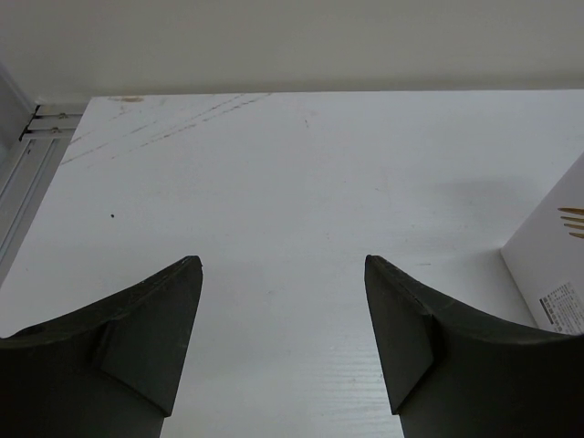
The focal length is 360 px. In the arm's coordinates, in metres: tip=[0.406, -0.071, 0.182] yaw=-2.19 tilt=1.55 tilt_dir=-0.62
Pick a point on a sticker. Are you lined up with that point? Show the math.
Sticker: at (562, 306)
Where the gripper would land if it went straight down: (285, 374)
Gap right in the picture ~ 0.214 m
Gap up in the picture ~ 0.039 m
Picture right, in the arm's axes = (cos(yaw), sin(yaw)) = (cos(-2.19), sin(-2.19)) = (-0.580, -0.814)
Picture up, in the arm's axes = (-sin(yaw), cos(yaw)) = (0.814, -0.580)
Move = gap right * picture right + gap up * picture up = 0.214 * (-0.580, -0.814) + 0.039 * (0.814, -0.580) = (-0.092, -0.197) m
Target = tip + move = (0.406, -0.071) + (-0.092, -0.197) = (0.314, -0.268) m
Length of the move = sqrt((-0.092)**2 + (-0.197)**2) = 0.217 m
Lined up (within 0.02 m)? 0.217 >= 0.02, so no
